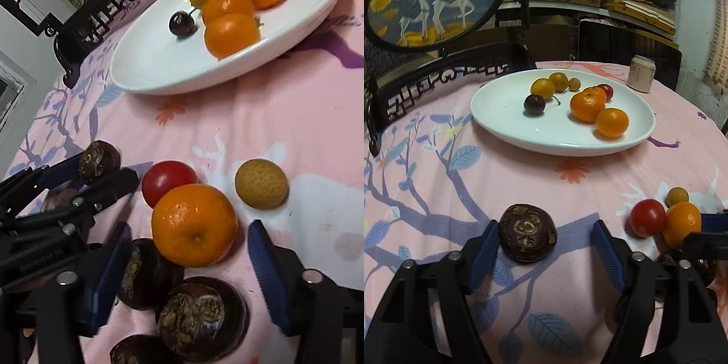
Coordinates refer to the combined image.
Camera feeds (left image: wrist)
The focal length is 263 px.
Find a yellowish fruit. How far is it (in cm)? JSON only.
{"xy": [262, 183], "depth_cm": 11.4}
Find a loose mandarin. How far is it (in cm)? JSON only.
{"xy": [194, 225], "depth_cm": 10.7}
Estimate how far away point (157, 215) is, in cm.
11.8
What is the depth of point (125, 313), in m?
0.137
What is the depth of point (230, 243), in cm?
11.0
